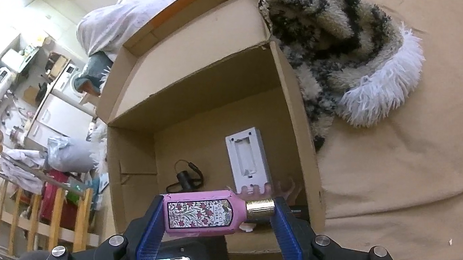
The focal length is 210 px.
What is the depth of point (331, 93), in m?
0.235
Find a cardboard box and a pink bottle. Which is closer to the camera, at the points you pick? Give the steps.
Cardboard box: pixel (202, 74), depth ≈ 21.0 cm
Pink bottle: pixel (202, 213), depth ≈ 10.6 cm
Compare the depths: 10.6 < 21.0
Closer: pink bottle
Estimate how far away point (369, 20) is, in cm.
17.7
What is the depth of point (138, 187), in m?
0.330
